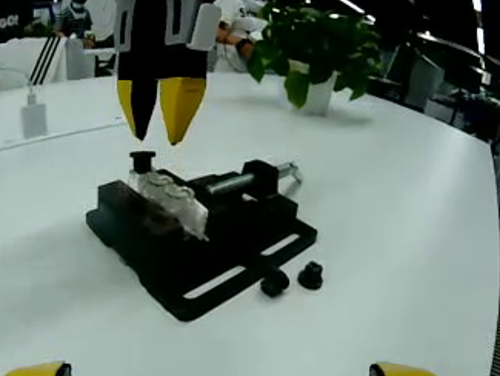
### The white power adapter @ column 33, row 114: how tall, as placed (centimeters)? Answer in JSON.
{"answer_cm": 5.2}

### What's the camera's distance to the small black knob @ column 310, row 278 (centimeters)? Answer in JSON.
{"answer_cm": 22.1}

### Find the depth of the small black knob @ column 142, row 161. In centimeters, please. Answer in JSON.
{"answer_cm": 21.7}

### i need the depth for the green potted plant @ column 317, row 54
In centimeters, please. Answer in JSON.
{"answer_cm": 66.2}

